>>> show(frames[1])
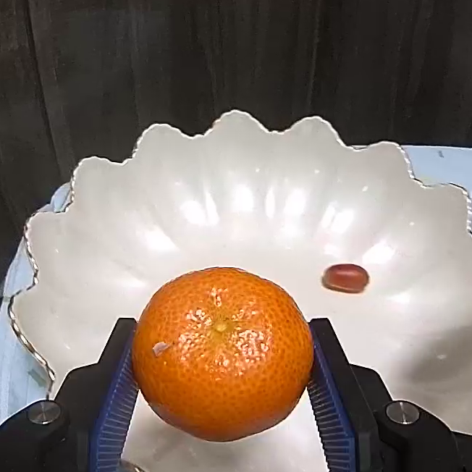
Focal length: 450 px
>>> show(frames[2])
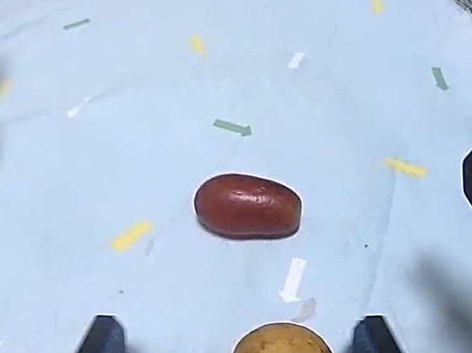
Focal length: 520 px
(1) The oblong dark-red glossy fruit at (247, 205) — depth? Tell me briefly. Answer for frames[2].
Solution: Roughly 0.156m from the viewpoint.
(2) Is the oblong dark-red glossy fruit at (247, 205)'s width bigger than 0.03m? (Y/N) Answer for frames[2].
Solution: N
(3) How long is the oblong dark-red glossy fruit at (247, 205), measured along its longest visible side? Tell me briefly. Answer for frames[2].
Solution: Somewhere around 0.034m.
